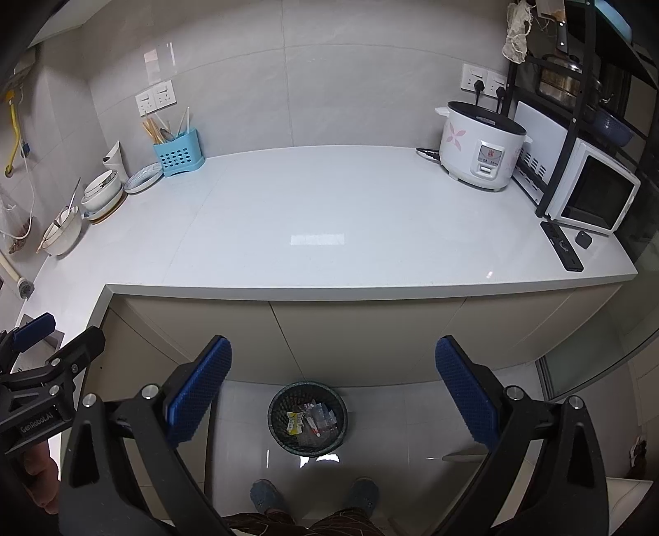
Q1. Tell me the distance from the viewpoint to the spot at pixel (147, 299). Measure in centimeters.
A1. 47.0 centimeters

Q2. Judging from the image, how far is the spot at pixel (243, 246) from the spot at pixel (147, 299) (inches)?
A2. 11.3 inches

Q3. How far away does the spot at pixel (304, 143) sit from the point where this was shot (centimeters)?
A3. 74.2 centimeters

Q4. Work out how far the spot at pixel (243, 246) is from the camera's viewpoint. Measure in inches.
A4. 18.2 inches

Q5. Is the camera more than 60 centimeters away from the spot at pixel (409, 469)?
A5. yes

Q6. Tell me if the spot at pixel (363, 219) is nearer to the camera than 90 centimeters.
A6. yes

